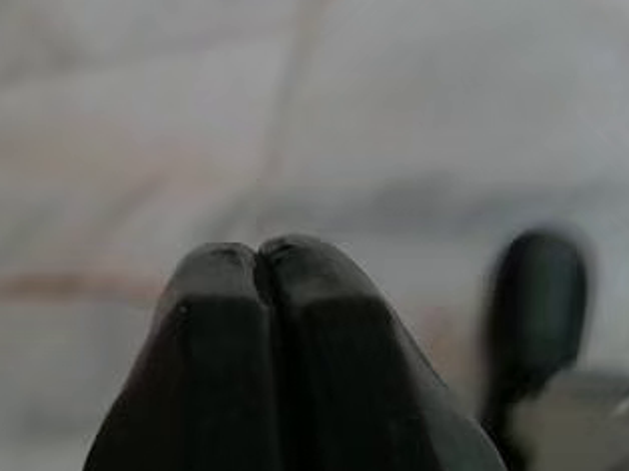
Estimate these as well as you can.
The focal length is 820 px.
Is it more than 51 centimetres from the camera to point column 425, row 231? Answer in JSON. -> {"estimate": true}
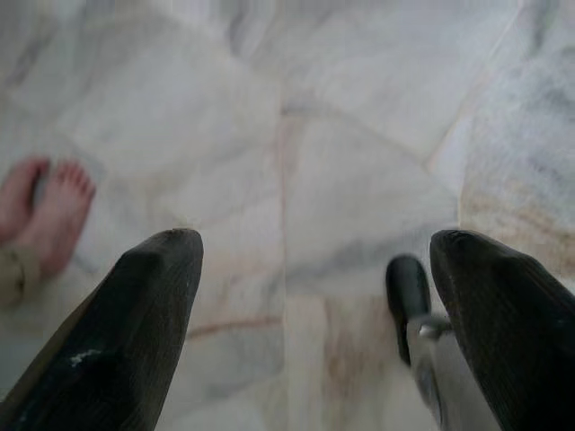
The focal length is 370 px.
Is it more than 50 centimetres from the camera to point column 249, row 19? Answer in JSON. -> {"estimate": true}
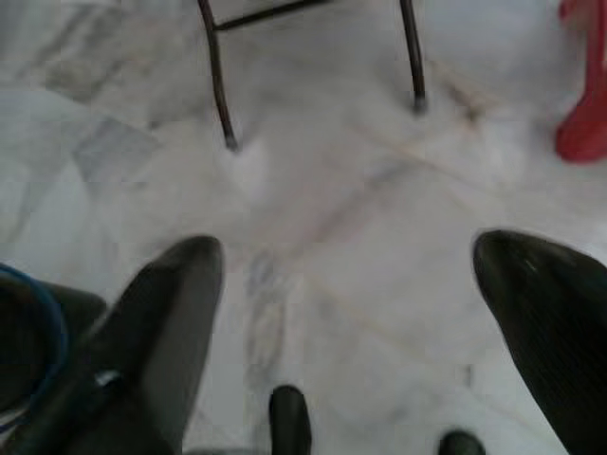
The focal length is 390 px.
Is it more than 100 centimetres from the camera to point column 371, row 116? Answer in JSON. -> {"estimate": false}
